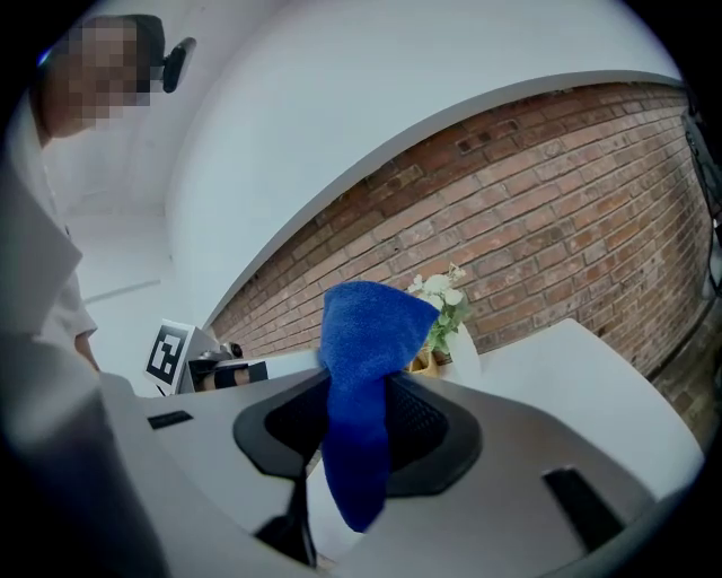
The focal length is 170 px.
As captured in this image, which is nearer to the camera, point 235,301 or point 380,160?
point 380,160

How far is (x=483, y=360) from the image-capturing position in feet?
1.494

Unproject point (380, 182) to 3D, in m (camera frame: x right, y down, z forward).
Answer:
(0.067, -0.347, 0.505)

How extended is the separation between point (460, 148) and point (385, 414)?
0.641 m

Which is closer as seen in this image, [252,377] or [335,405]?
[335,405]

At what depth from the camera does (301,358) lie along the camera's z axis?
5.45 inches

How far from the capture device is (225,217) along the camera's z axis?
2.179 ft

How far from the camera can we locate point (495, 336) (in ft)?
1.513

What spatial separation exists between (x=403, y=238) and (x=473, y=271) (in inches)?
9.38

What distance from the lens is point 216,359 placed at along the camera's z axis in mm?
120

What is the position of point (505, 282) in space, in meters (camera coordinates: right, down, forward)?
(0.437, -0.016, 0.421)

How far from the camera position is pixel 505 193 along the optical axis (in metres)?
0.365

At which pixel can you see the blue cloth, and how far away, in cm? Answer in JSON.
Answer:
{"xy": [361, 385], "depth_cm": 9.1}

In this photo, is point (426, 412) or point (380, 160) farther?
point (380, 160)

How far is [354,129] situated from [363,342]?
52.4 centimetres

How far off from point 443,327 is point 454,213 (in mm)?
332

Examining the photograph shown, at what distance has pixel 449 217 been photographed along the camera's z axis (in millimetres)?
451

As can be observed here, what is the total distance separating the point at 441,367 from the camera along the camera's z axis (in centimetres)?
54.0
